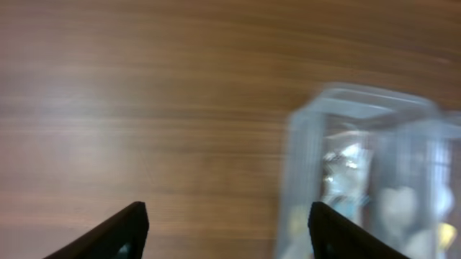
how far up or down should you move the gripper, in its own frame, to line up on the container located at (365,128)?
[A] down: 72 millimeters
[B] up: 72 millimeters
A

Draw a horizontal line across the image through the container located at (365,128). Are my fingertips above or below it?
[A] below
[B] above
A

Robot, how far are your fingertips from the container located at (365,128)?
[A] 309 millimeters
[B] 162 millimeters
A

